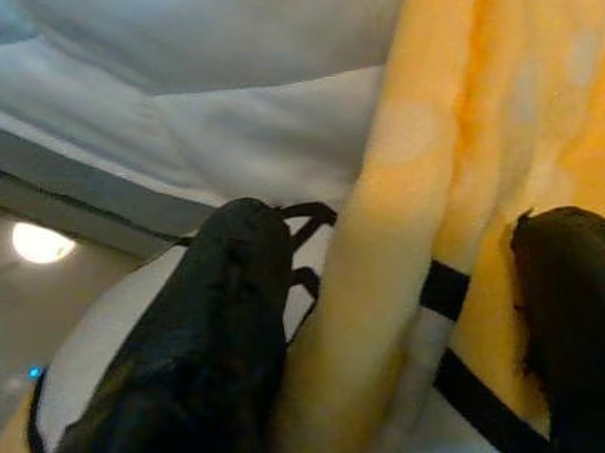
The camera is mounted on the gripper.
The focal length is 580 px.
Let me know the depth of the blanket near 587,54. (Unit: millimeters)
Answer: Roughly 102 mm.
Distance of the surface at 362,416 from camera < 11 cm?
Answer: Yep.
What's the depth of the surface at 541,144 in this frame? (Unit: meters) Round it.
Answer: Roughly 0.10 m.
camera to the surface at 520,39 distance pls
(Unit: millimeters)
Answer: Roughly 87 mm.
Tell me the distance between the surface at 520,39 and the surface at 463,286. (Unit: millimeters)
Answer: Roughly 40 mm.
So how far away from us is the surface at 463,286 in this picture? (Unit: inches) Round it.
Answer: Roughly 3 in.
